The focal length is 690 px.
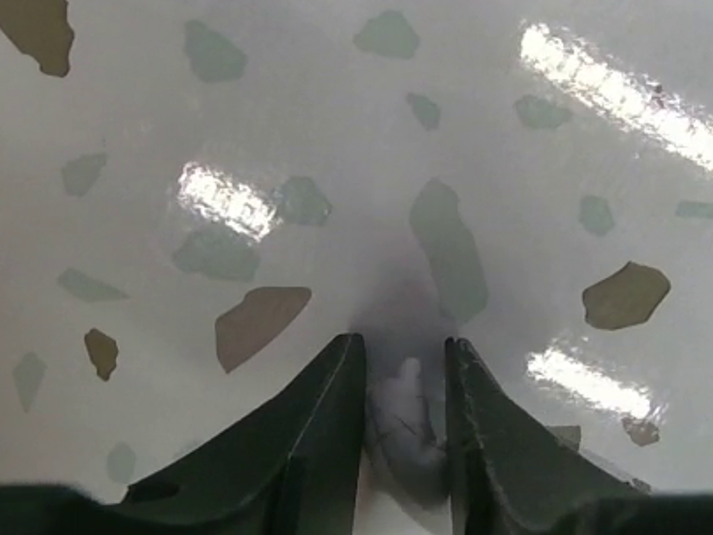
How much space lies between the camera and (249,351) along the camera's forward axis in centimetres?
15.7

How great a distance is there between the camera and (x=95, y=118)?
143mm

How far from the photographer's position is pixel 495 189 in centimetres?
13.7

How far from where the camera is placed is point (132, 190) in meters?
0.15

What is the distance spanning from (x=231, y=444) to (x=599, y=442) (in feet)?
0.32

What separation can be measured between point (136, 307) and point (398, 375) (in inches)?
2.33

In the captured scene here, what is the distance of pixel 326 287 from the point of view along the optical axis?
14.9cm

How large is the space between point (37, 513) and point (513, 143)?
113 millimetres

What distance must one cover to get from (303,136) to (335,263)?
0.03 metres

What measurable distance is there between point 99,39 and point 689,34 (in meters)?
0.11

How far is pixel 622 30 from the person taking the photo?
123 mm

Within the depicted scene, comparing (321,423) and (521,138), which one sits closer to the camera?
(321,423)

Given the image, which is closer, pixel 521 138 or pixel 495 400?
pixel 495 400

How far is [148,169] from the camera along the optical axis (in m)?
0.14

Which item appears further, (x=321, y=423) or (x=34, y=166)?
(x=34, y=166)

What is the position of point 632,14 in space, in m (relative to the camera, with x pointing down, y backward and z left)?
(-0.048, -0.122, -0.052)

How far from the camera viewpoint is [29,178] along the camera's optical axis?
14.9cm

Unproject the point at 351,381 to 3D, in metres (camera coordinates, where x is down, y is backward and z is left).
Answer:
(0.019, -0.115, 0.001)

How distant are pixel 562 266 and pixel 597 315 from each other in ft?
0.05

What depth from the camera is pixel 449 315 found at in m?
0.15

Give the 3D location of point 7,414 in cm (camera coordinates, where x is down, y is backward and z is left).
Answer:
(3.4, -17.0, 8.0)
